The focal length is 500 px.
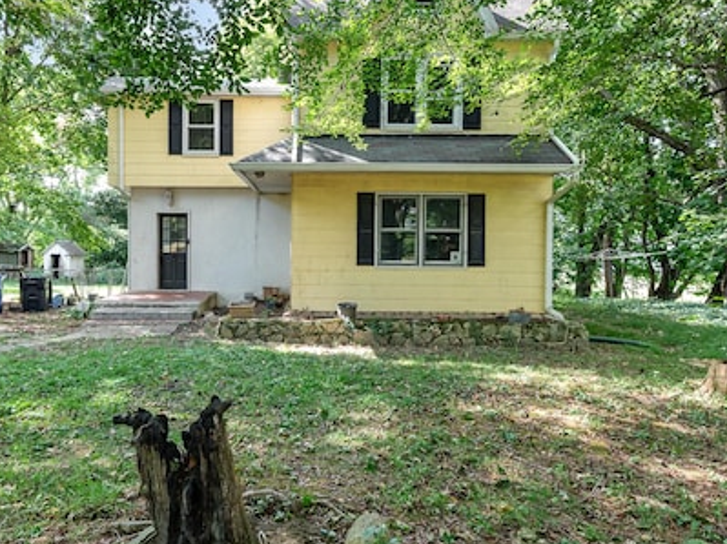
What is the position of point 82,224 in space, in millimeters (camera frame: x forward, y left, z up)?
(15090, 8953, 1501)

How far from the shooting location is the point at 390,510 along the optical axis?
281 centimetres

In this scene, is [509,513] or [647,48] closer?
[509,513]

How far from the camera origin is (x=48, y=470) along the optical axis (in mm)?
3121

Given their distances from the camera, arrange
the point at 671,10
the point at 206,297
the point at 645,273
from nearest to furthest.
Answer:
the point at 671,10 → the point at 206,297 → the point at 645,273

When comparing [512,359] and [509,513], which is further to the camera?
[512,359]

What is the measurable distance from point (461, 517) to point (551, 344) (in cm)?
609

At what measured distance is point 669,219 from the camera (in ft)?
60.6

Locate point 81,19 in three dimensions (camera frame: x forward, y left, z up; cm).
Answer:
(761, 454, 405)

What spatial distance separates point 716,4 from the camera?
4914mm

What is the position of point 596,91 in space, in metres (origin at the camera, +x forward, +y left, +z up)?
(5.65, -2.49, 1.95)

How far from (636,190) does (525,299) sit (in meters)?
8.63

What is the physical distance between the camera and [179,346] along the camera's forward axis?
717cm

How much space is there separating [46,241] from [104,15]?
102 feet

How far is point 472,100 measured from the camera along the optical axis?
6.91m

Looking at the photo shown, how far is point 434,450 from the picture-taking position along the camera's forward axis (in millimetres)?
3733

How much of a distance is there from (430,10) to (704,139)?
8.21 meters

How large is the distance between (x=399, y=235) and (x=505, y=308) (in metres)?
2.24

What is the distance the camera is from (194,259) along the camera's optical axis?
1179 centimetres

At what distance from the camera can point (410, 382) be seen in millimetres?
5637

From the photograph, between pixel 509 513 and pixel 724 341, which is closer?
pixel 509 513

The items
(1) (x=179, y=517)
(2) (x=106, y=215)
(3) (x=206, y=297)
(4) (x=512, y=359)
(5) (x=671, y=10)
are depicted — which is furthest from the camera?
(2) (x=106, y=215)

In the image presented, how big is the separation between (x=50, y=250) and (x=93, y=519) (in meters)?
19.2
